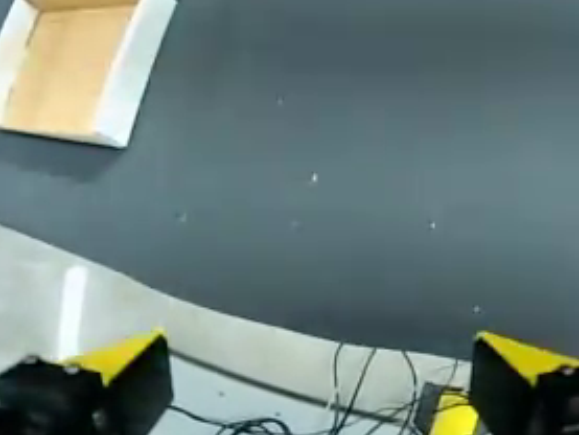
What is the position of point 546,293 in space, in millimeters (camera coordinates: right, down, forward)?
(168, 54, 251)

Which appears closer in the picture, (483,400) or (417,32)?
(483,400)

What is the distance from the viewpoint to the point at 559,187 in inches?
10.05

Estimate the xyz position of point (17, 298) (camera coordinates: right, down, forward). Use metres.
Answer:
(-0.962, 0.307, 1.326)

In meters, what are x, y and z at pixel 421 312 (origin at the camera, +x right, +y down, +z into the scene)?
(0.085, 0.063, 0.272)

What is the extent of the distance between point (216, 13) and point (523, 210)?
285mm

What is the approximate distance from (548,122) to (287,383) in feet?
3.010

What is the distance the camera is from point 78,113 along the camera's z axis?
36.0 cm

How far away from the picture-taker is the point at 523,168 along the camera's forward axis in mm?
263

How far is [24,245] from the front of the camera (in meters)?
1.336

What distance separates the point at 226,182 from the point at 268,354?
32.27 inches

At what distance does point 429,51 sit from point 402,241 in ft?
0.452

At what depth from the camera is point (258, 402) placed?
964mm

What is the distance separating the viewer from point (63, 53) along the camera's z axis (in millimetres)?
378

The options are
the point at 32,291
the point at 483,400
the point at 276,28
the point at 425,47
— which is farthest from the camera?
the point at 32,291

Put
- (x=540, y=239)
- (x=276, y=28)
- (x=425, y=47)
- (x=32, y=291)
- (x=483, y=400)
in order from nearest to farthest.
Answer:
1. (x=483, y=400)
2. (x=540, y=239)
3. (x=425, y=47)
4. (x=276, y=28)
5. (x=32, y=291)

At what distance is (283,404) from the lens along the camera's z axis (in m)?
0.950

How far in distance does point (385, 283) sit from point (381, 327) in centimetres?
2.9

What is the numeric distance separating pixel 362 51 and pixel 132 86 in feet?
0.608

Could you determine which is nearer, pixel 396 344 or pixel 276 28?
pixel 396 344

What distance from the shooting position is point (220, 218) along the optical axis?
31.4 cm

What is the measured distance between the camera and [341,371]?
99.0cm

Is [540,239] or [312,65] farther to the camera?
[312,65]
